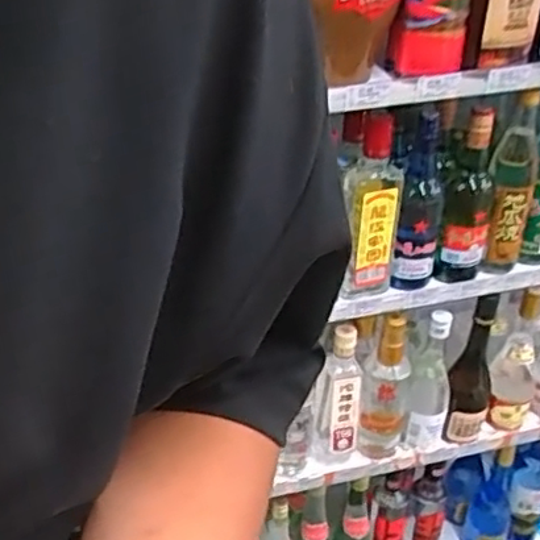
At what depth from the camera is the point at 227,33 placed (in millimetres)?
223

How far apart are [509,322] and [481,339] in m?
0.067

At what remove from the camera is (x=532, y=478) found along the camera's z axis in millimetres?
1400

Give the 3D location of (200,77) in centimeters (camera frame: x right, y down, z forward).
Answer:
(-2.0, -5.6, 22.3)

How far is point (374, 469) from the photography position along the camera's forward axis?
1.217 meters

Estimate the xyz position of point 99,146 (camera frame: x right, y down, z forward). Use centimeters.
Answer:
(-4.6, -3.3, 20.3)

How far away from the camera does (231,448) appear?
12.34 inches

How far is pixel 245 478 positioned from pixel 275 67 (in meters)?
0.164

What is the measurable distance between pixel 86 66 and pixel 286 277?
102mm

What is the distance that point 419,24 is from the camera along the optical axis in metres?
0.898

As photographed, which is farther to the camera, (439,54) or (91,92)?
(439,54)

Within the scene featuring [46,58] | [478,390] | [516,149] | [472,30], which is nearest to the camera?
[46,58]

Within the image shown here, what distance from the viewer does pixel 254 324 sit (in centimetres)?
26.7

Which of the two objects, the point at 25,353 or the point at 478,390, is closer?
the point at 25,353

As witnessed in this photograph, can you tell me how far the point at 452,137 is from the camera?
3.534 feet

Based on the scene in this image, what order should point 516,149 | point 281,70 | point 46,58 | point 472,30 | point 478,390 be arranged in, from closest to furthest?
point 46,58
point 281,70
point 472,30
point 516,149
point 478,390

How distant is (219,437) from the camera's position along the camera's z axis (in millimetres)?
313

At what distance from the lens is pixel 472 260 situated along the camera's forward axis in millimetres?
1085

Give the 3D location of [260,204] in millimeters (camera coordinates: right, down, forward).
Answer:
(-4, -21, 249)

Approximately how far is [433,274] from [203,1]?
918mm

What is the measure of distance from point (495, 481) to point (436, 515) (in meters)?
0.177

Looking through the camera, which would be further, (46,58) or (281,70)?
(281,70)

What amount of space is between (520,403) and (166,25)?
44.99 inches
